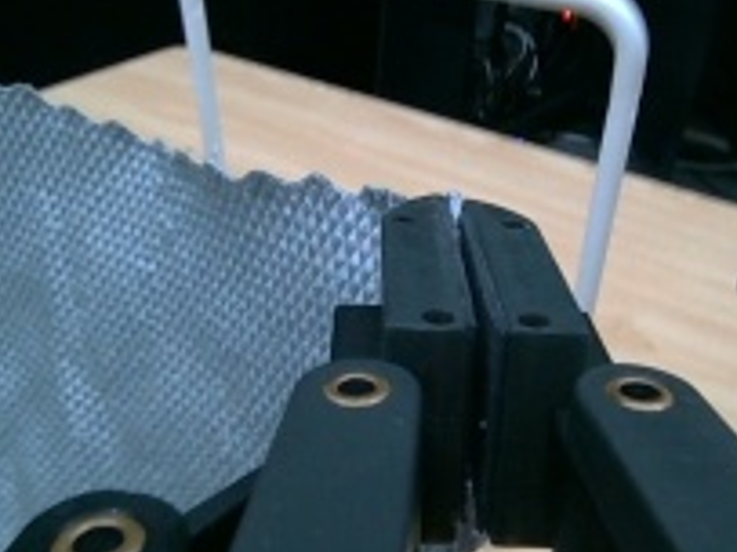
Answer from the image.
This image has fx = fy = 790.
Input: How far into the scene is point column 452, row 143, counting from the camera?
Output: 0.566 m
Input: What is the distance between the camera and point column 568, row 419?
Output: 0.073 m
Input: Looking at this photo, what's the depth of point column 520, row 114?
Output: 1.915 m
